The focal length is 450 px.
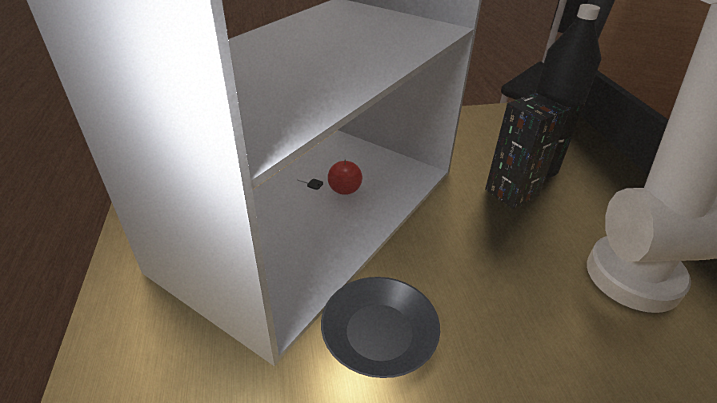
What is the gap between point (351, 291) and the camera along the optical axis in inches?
25.20

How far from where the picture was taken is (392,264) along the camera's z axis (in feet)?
2.32

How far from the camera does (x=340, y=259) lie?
0.70 m

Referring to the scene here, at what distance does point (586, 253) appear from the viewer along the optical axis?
0.74 m

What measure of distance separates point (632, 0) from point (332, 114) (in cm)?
112.9

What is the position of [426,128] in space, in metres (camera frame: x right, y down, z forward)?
(0.130, -0.139, 0.859)

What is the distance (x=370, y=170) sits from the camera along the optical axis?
88.2 centimetres

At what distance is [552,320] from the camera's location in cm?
63.2

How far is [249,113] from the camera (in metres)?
0.48

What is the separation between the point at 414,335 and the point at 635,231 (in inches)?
12.86

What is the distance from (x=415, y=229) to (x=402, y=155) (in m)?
0.21

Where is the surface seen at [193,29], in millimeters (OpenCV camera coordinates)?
(-115, -120, 314)

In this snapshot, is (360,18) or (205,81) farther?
(360,18)

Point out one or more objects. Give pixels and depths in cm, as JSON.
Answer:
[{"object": "plate", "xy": [380, 327], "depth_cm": 61.2}, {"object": "key", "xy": [312, 183], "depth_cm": 84.0}, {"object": "box", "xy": [525, 149], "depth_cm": 74.5}]

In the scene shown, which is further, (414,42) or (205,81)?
(414,42)

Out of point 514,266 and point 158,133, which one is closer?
point 158,133

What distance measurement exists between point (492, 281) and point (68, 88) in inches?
23.71

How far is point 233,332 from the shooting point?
58.8 cm
